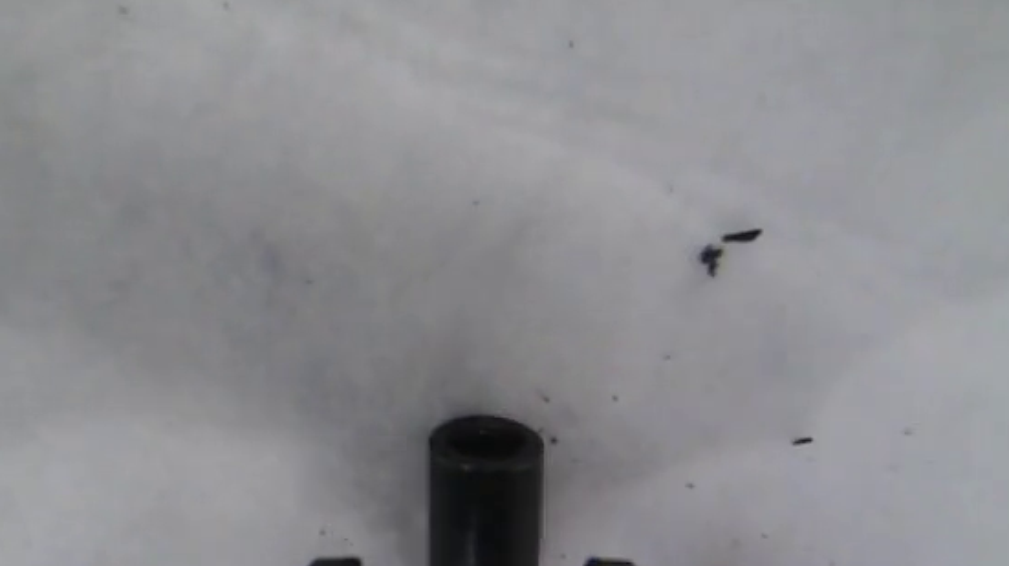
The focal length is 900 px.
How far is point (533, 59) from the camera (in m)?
0.125
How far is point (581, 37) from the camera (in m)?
0.125
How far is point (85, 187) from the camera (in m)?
0.117
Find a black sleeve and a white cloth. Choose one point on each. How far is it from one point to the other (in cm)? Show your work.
Black sleeve: pixel (488, 535), depth ≈ 13.3 cm
White cloth: pixel (156, 255), depth ≈ 12.2 cm
Gap in the image plane ≈ 6.0 cm
Depth gap = 13.3 − 12.2 = 1.1 cm
Distance = √(gap in the image plane² + depth gap²) = √(6.0² + 1.1²) = 6.1 cm
